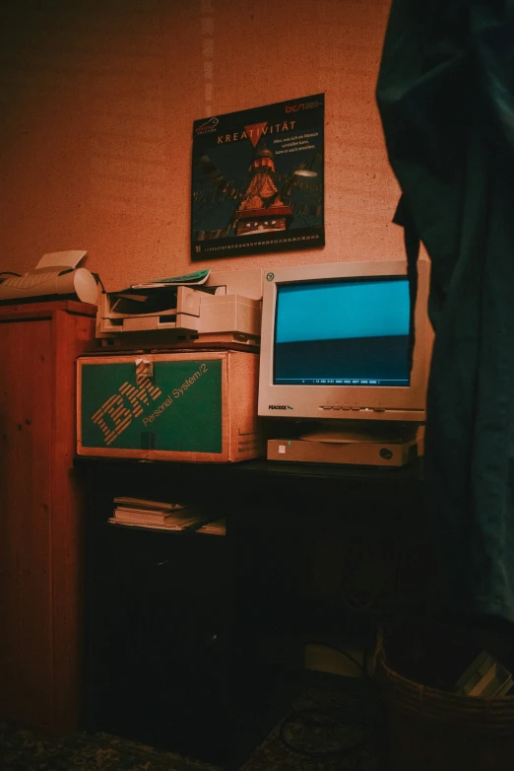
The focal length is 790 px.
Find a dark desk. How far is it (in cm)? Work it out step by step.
Position in the image: (220, 594)
Endpoints: (87, 718), (420, 466)
Apparent span = sqrt((420 - 87)^2 + (718 - 466)^2) = 418 px
Actual span: about 94.2 cm
Distance = focal length * actual span / apparent span = 790 * 94.2 / 418 = 178.0 cm
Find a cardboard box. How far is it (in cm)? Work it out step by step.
Position in the image: (169, 406)
Endpoints: (77, 404), (256, 408)
Apparent span = sqrt((256 - 77)^2 + (408 - 404)^2) = 179 px
Actual span: about 41.1 cm
Distance = focal length * actual span / apparent span = 790 * 41.1 / 179 = 181.4 cm
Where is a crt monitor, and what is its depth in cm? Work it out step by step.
Position in the image: (344, 342)
Endpoints: (261, 352), (430, 332)
Apparent span = sqrt((430 - 261)^2 + (352 - 332)^2) = 170 px
Actual span: about 37.6 cm
Distance = focal length * actual span / apparent span = 790 * 37.6 / 170 = 174.7 cm
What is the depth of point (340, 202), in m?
2.055
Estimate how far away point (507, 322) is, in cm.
112.5
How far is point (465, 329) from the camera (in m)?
1.140
